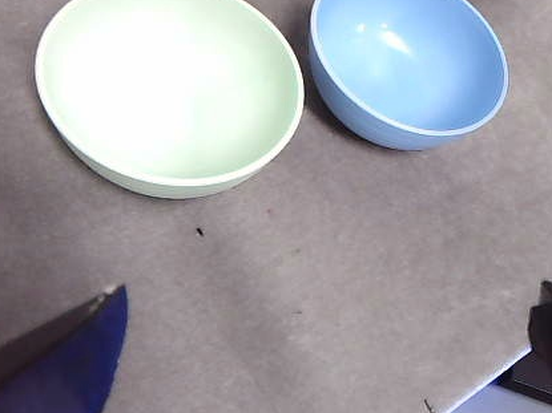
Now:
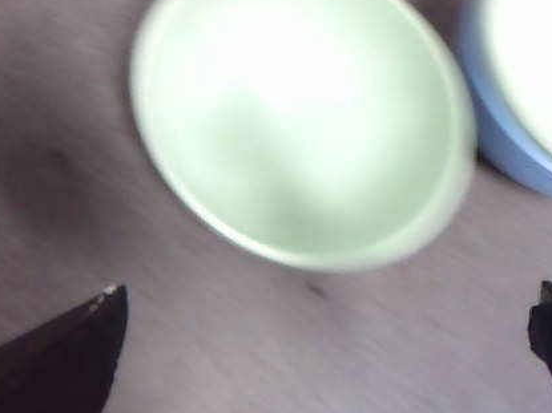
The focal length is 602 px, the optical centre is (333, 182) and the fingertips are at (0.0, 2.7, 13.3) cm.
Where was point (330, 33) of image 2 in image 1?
[204, 36]
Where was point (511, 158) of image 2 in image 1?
[350, 118]
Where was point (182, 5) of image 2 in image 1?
[73, 14]
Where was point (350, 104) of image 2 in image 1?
[224, 88]
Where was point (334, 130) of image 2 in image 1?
[212, 109]
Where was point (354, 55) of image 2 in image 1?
[224, 51]
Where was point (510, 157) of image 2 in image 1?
[349, 117]
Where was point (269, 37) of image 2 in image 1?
[154, 42]
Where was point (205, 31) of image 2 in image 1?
[97, 35]
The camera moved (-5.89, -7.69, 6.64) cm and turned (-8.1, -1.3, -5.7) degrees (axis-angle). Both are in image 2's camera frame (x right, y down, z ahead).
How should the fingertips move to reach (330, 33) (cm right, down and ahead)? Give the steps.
Same point in image 1: (204, 36)
Lens distortion: small
Without the rotation = (204, 36) rotated by (8.1, 1.3, 5.7) degrees = (233, -69)
Disparity in y = -69 - 33 = -102 px
Pixels from centre = -69 - 182 = -251 px
Depth = (focal length * move down - pixels from centre * move ahead) / disparity = (602 * (-7.69) - (-251) * 6.64) / (-102) = (-4629.38 - (-1666.64)) / (-102) = -2962.74 / (-102) = 29.0 cm
Right of the camera = (x - centre x) * depth / focal length = (330 - 333) * 29.0 / 602 = -0.1 cm
Down from the camera = (y - centre y) * depth / focal length = (33 - 182) * 29.0 / 602 = -7.2 cm
Offset = (right, down, depth) - fingertips = (-0.1, -7.2, 29.0) - (0.0, 2.7, 13.3) = (-0.1, -9.9, 15.7) cm
Is that point where the fingertips would close? no
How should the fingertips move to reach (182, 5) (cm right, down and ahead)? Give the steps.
Same point in image 1: (73, 14)
Lens distortion: small
Without the rotation = (73, 14) rotated by (8.1, 1.3, 5.7) degrees = (98, -106)
Disparity in y = -106 - 5 = -111 px
Pixels from centre = -106 - 182 = -288 px
Depth = (focal length * move down - pixels from centre * move ahead) / disparity = (602 * (-7.69) - (-288) * 6.64) / (-111) = (-4629.38 - (-1912.32)) / (-111) = -2717.06 / (-111) = 24.5 cm
Right of the camera = (x - centre x) * depth / focal length = (182 - 333) * 24.5 / 602 = -6.1 cm
Down from the camera = (y - centre y) * depth / focal length = (5 - 182) * 24.5 / 602 = -7.2 cm
Offset = (right, down, depth) - fingertips = (-6.1, -7.2, 24.5) - (0.0, 2.7, 13.3) = (-6.1, -9.9, 11.2) cm
Is that point where the fingertips would close? no
